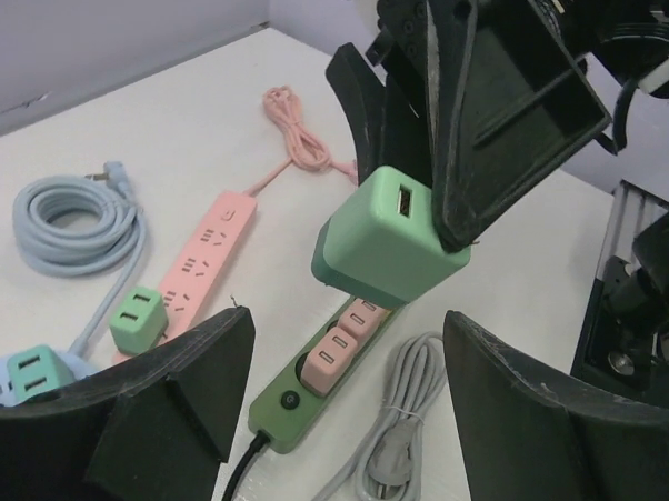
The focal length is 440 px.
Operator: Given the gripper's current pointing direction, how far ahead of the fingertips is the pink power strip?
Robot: 16.7 centimeters
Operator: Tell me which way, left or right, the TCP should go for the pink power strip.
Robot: Left
